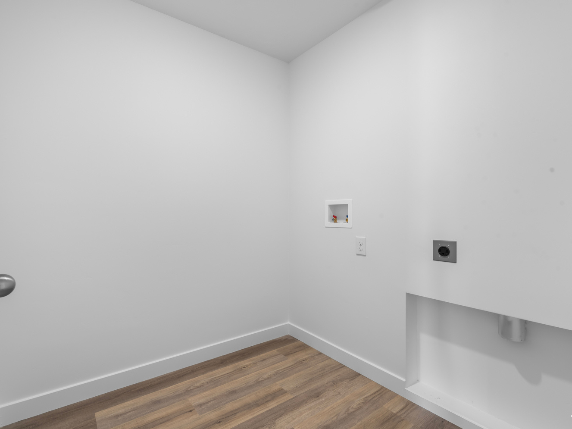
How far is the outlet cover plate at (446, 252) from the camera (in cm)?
156.9
